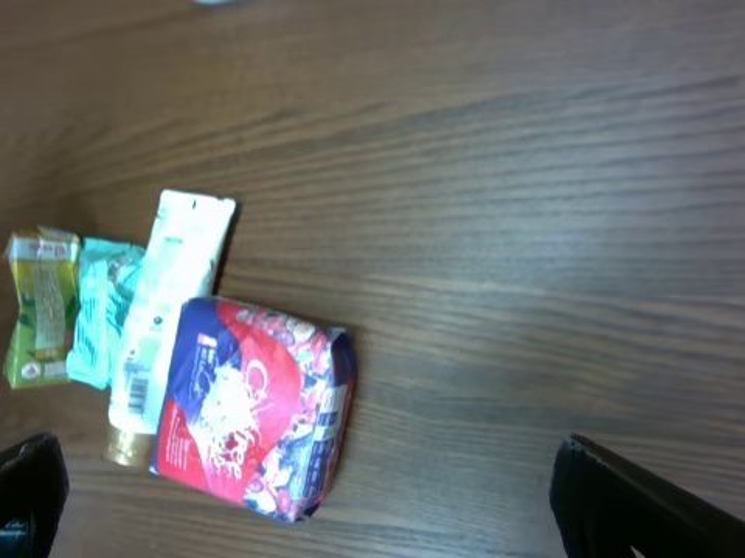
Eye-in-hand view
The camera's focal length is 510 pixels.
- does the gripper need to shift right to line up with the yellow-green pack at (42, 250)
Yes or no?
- no
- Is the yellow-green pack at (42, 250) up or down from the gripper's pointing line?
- down
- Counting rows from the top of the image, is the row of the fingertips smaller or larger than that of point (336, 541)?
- smaller
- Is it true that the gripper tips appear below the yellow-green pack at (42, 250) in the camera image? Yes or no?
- yes
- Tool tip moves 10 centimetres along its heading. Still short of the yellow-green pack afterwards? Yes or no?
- yes
